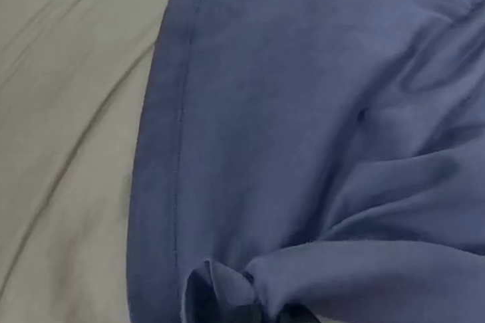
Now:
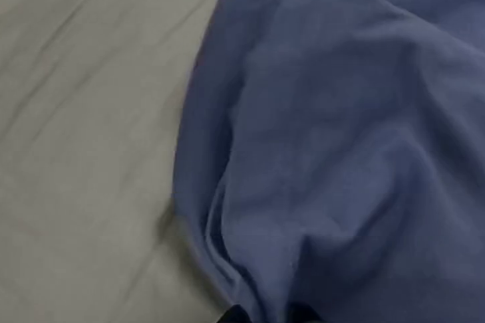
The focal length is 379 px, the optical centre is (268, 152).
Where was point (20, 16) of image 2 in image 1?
out of view
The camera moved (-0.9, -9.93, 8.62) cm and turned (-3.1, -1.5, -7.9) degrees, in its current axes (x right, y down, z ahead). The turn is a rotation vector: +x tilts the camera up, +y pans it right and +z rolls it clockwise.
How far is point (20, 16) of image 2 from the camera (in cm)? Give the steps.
Match in image 1: out of view, so can't triangulate
Depth ≈ 12.9 cm
